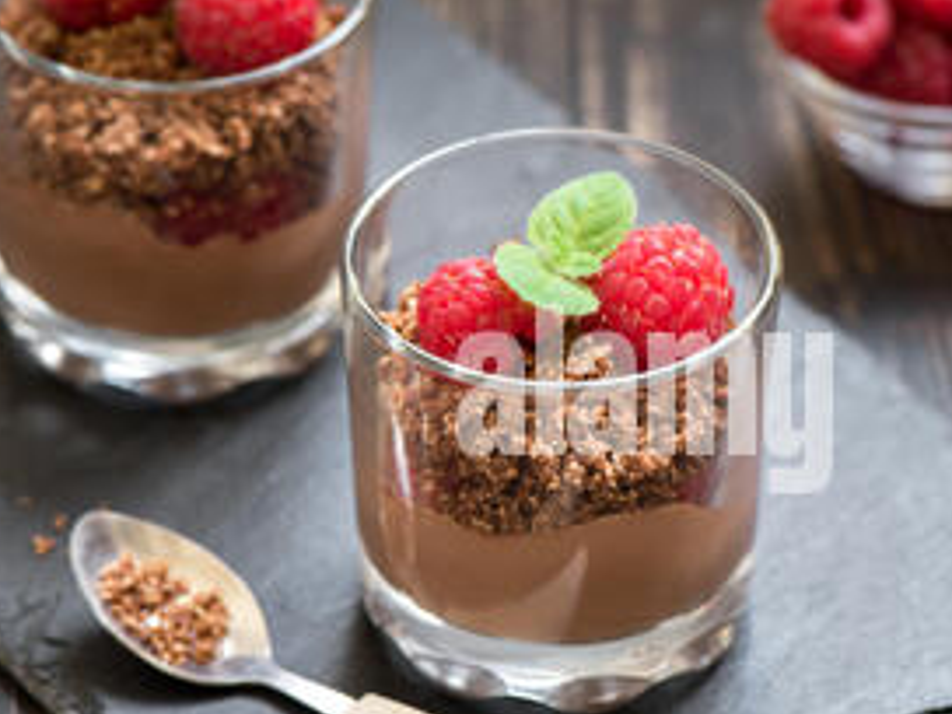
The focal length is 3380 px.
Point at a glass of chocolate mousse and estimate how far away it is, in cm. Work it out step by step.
Position in the image: (554, 411)
Edge pixels: (554, 705), (561, 131)
Size in the image = √((561 - 554)² + (705 - 131)²) = 574 px
Real size ≈ 9.7 cm
Distance from the camera = focal length · real size / size in the image = 3380 · 9.7 / 574 = 57.1 cm
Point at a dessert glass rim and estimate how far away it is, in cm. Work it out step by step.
Position in the image: (565, 383)
Edge pixels: (344, 264), (778, 260)
Size in the image = √((778 - 344)² + (264 - 260)²) = 434 px
Real size ≈ 7.4 cm
Distance from the camera = focal length · real size / size in the image = 3380 · 7.4 / 434 = 57.6 cm
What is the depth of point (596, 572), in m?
0.570
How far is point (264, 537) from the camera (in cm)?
62.3
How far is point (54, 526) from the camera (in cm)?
62.2
